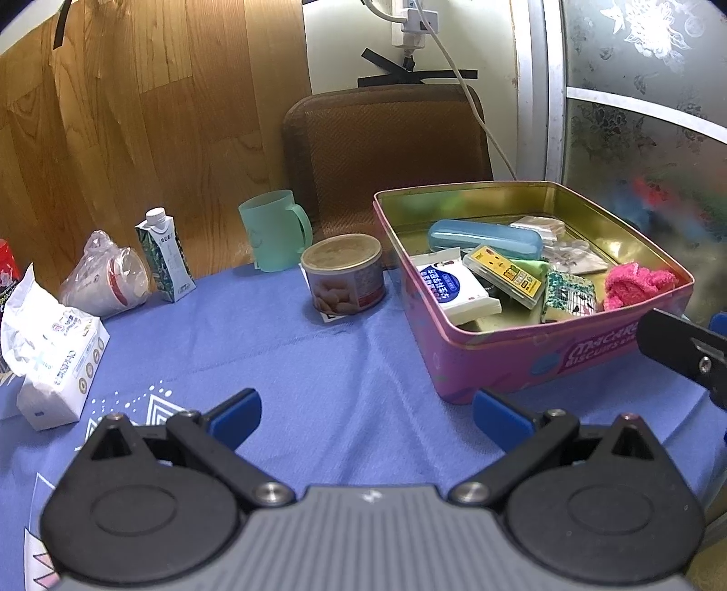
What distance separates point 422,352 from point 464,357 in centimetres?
6.6

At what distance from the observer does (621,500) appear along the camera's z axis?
0.044 m

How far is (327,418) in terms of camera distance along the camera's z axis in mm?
229

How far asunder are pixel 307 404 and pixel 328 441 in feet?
0.125

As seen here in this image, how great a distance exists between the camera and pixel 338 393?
9.68 inches

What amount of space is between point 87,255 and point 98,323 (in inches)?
6.26

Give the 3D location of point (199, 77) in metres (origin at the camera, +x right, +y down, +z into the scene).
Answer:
(-0.246, -0.331, 0.349)

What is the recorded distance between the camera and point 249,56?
35.7cm

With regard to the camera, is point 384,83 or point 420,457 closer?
point 420,457

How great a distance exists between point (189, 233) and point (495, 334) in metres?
0.478

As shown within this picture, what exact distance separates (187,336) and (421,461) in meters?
0.279

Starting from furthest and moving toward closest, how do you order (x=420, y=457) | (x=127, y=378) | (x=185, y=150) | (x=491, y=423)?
(x=185, y=150) > (x=127, y=378) > (x=420, y=457) > (x=491, y=423)

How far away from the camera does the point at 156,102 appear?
1.125ft

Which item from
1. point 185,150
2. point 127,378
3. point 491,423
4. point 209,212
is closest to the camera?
point 491,423

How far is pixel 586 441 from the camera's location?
0.254ft

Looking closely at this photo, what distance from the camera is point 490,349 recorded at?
20.2 centimetres

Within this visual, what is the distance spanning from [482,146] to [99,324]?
0.662 meters

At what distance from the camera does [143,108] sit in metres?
0.339

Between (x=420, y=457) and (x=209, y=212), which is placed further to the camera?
(x=209, y=212)

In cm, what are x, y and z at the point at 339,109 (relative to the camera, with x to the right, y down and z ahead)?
(-4.8, -29.4, 43.1)

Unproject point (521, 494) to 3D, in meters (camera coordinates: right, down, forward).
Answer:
(0.029, 0.035, 0.053)

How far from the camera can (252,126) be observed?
1.381ft
